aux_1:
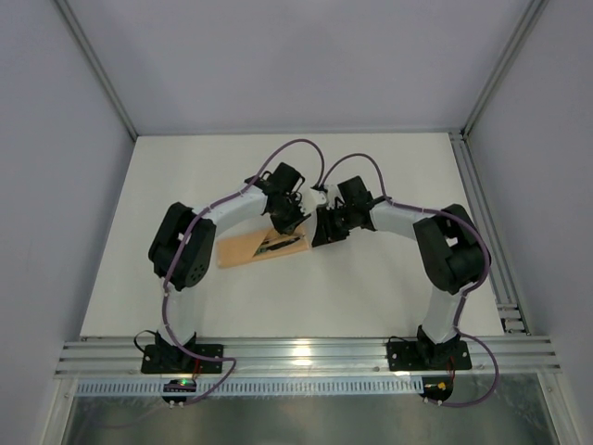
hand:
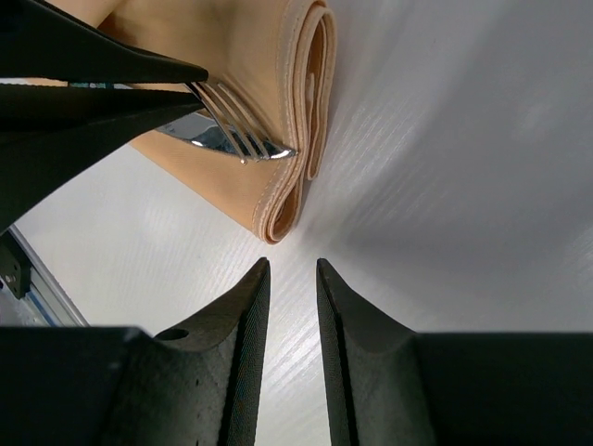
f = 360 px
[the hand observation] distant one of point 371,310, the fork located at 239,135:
fork located at 239,135
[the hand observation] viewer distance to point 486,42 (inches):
4.1
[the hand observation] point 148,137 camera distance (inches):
6.8
